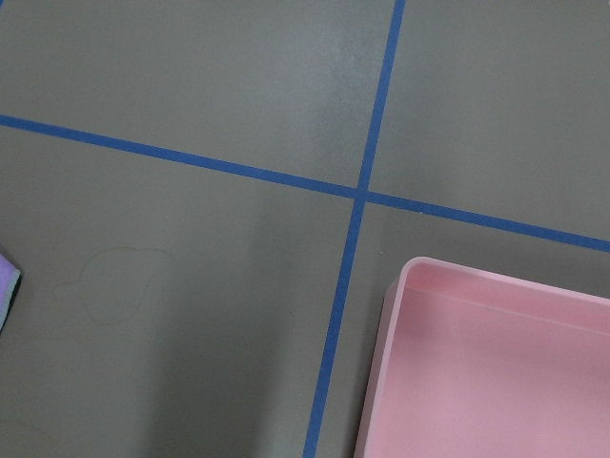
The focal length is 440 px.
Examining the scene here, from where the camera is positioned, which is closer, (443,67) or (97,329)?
(97,329)

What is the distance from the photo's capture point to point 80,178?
0.41 metres

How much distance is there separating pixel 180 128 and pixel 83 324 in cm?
19.8

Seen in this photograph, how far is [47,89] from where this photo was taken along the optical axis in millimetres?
429

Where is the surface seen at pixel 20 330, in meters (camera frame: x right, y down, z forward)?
(-0.250, 0.090, 0.384)

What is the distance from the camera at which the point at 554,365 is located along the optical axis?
1.237 ft

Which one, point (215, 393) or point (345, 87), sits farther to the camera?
point (345, 87)

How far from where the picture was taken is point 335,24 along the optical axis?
44.4 cm

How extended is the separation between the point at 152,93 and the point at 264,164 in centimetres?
13.2

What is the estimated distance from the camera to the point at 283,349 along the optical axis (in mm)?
381

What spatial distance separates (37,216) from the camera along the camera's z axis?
40.4 centimetres

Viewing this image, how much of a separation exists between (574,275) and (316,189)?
244mm

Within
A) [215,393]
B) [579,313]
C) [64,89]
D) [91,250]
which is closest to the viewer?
[579,313]

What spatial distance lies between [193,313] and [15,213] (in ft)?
0.63

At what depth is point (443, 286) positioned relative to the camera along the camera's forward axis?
1.157 feet

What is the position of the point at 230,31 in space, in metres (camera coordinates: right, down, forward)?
(-0.076, -0.197, 0.442)

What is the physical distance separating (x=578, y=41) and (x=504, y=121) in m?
0.12

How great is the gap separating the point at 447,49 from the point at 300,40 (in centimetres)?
14.6

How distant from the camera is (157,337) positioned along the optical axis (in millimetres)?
383

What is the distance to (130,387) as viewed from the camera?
1.229 ft

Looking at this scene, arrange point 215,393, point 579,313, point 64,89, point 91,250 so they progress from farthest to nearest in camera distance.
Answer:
point 64,89 > point 91,250 > point 215,393 > point 579,313

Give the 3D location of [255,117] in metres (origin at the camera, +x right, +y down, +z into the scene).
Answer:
(-0.048, -0.105, 0.423)

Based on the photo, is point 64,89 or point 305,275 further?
point 64,89
